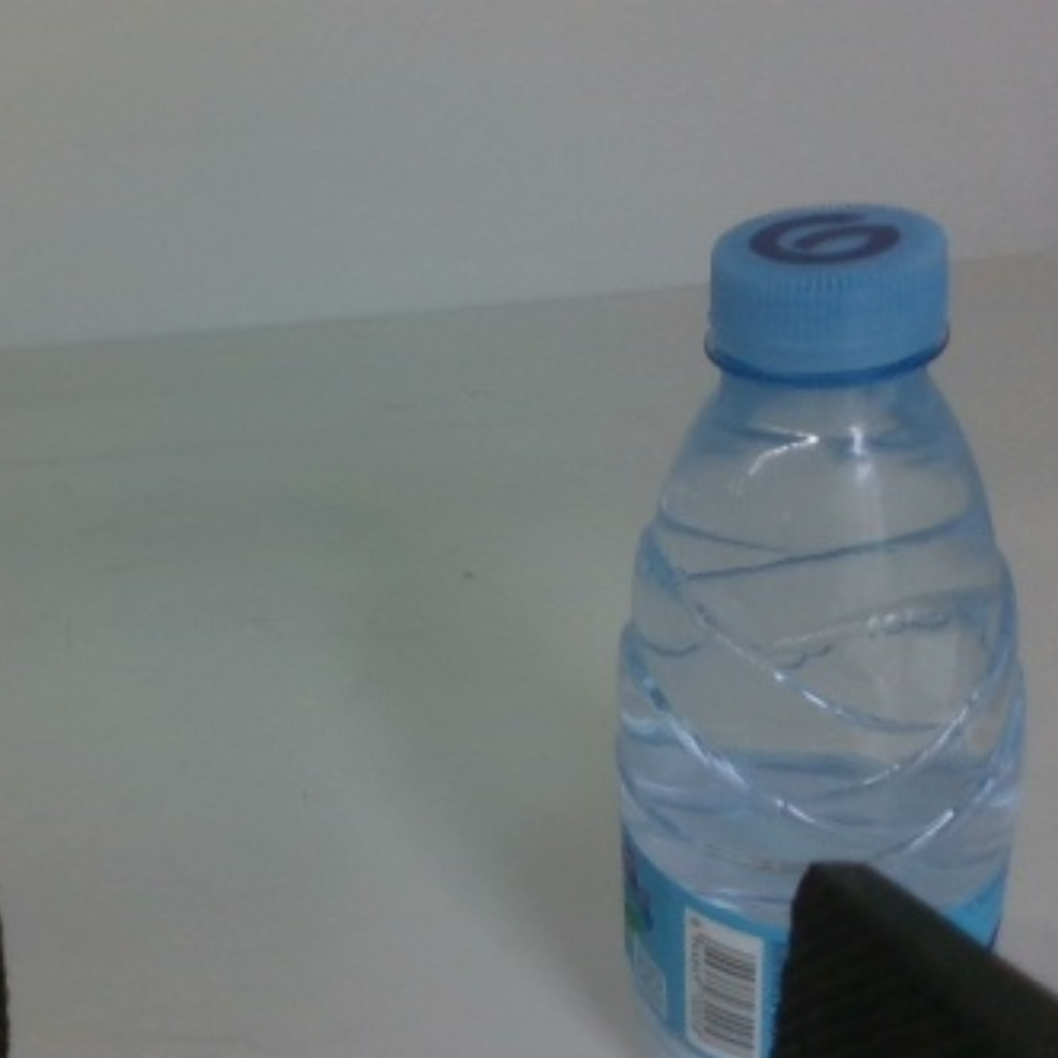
Q1. I'm wondering whether the blue cap near (x=833, y=272) is less wide than 6 cm.
A1. Yep

